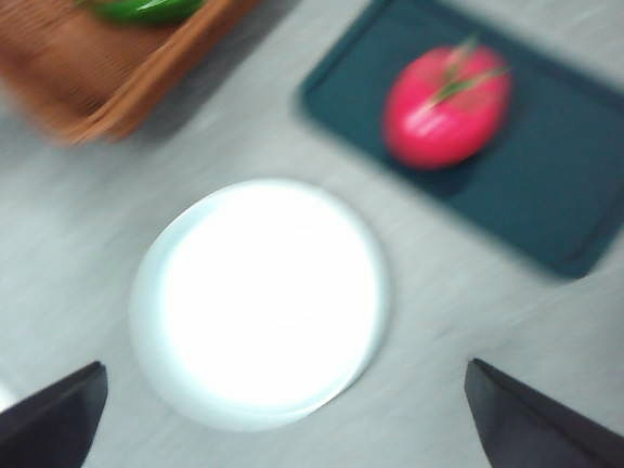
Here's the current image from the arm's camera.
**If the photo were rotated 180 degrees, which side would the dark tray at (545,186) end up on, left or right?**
left

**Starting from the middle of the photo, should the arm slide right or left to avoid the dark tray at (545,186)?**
left

